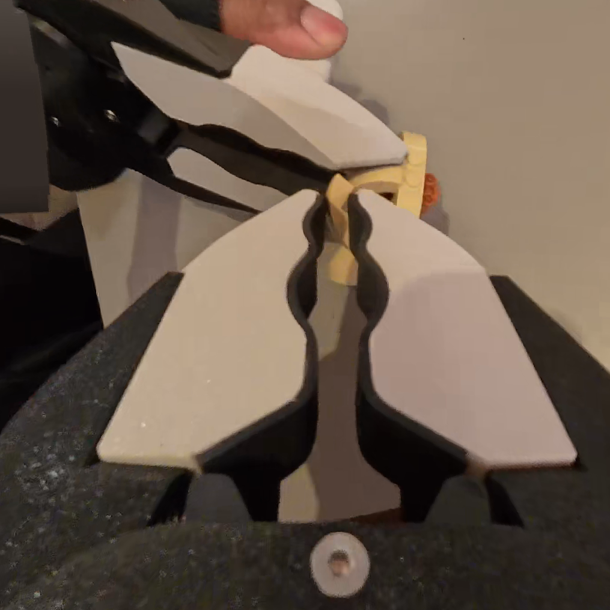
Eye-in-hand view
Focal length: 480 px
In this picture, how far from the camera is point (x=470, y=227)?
Seen from the camera, point (x=470, y=227) lies at a depth of 7.9in.
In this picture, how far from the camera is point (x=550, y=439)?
Seen from the camera, point (x=550, y=439) lies at a depth of 2.7in.
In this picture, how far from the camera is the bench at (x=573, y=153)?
Seen from the camera, the bench at (x=573, y=153) lies at a depth of 7.2in.
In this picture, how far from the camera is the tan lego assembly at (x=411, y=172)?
Seen from the camera, the tan lego assembly at (x=411, y=172) lies at a depth of 5.7in.
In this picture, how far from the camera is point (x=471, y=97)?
Seen from the camera, point (x=471, y=97) lies at a depth of 8.2in.
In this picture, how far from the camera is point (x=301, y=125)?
Seen from the camera, point (x=301, y=125) lies at a depth of 5.3in.
